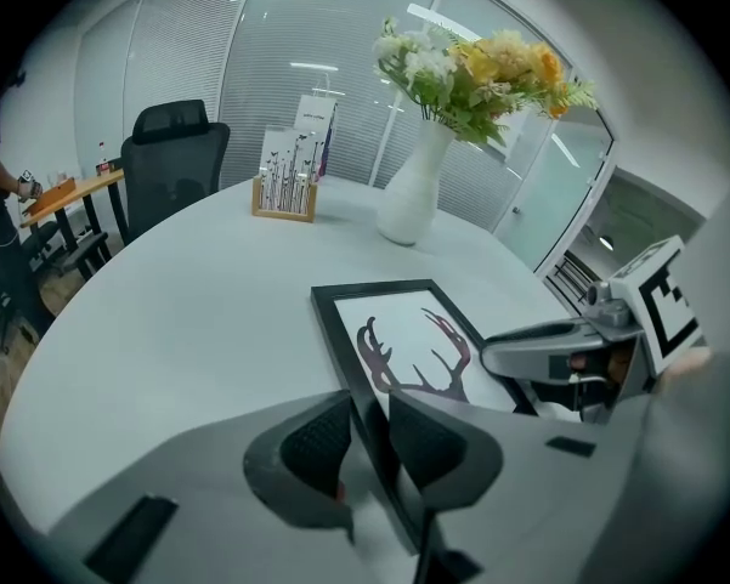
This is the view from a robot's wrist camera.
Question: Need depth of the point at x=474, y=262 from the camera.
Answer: Close to 0.380 m.

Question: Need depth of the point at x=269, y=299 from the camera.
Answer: Close to 0.154 m.

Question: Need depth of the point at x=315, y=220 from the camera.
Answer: Close to 0.308 m.

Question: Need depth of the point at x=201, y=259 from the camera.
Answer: Close to 0.165 m.

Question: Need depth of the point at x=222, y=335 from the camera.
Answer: Close to 0.116 m.

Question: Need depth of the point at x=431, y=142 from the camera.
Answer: Close to 0.220 m.

